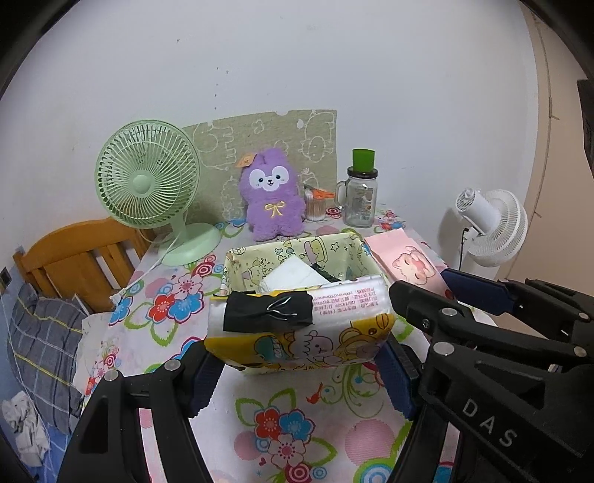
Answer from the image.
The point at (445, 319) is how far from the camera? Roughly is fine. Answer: 0.07m.
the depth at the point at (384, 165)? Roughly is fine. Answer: 0.60m.
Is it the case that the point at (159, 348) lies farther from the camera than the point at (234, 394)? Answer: Yes.
